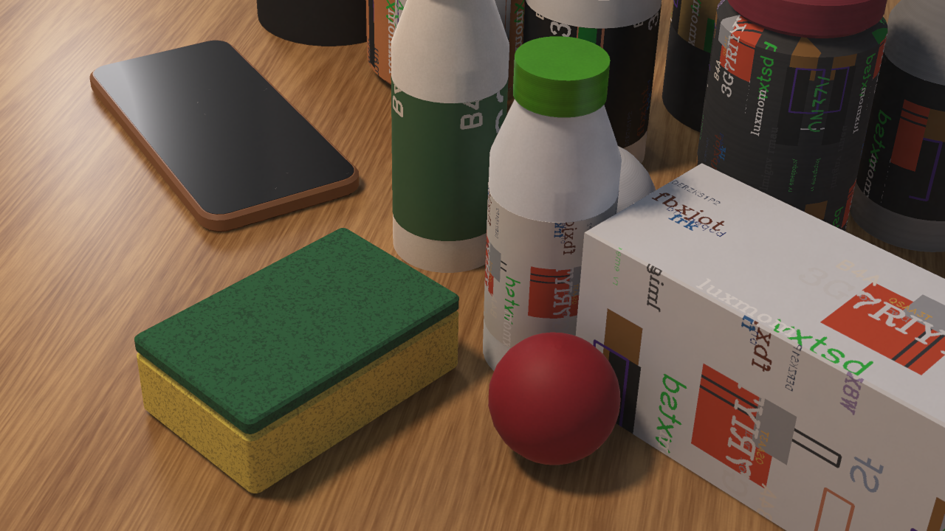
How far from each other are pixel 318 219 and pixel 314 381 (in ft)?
0.47

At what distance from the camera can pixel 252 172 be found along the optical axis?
59.6 centimetres

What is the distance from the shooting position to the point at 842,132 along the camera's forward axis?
0.51m

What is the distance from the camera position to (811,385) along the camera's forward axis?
414 millimetres

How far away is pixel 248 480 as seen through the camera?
45.0 cm

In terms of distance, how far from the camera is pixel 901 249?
57.6 centimetres

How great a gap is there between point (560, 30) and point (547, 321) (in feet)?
0.48

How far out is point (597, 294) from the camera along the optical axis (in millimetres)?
465

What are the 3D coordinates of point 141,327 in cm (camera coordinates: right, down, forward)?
(-12.1, 2.3, 52.3)

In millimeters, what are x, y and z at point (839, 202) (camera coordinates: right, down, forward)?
(136, -23, 532)

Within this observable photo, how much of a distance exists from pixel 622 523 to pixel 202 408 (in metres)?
0.14

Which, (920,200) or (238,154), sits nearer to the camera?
(920,200)

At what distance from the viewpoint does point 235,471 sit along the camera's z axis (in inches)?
17.89

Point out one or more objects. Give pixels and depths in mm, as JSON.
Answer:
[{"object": "phone", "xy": [223, 135], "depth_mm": 620}, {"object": "ball", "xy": [554, 398], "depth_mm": 443}]

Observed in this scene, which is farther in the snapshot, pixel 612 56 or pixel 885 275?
pixel 612 56

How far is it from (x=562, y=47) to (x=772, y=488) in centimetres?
15.3

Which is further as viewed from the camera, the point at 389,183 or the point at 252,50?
the point at 252,50

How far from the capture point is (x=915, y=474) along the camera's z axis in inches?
15.73
